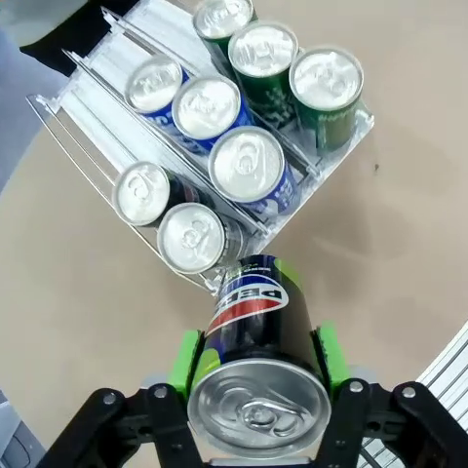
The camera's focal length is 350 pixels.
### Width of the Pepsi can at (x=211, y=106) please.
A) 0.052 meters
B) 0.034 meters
A)

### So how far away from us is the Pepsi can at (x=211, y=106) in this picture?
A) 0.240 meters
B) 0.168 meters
A)

